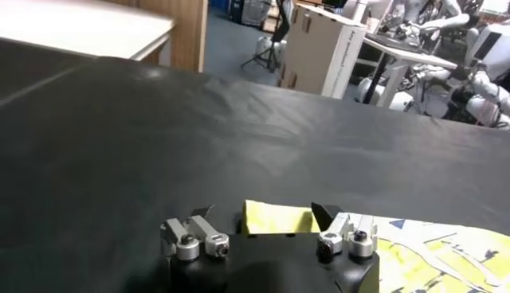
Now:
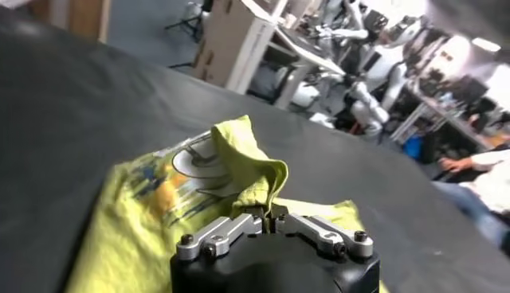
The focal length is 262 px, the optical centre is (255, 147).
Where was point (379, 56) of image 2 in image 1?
[497, 36]
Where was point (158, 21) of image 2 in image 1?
[235, 60]
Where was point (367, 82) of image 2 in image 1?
[488, 70]
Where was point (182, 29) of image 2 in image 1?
[257, 63]
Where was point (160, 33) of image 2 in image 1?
[238, 70]
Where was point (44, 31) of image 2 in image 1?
[165, 72]
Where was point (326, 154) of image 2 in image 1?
[497, 160]
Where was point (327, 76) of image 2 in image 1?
[423, 76]
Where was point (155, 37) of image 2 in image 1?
[235, 74]
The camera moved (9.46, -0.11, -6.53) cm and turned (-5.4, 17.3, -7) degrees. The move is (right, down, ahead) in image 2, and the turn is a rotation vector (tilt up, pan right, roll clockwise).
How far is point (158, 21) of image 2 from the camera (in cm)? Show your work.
In image 1: (235, 60)
Lens distortion: small
With the camera's turn undone = (235, 60) rotated by (5.4, -17.3, 7) degrees = (163, 17)
Shift in x = 163 - 158 = 5 px, too small to triangulate
Depth by eye ~ 314.5 cm
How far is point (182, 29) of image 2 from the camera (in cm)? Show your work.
In image 1: (257, 63)
Lens distortion: small
With the camera's turn undone = (257, 63) rotated by (5.4, -17.3, 7) degrees = (187, 27)
Shift in x = 187 - 182 = 5 px, too small to triangulate
Depth by eye ~ 331.4 cm
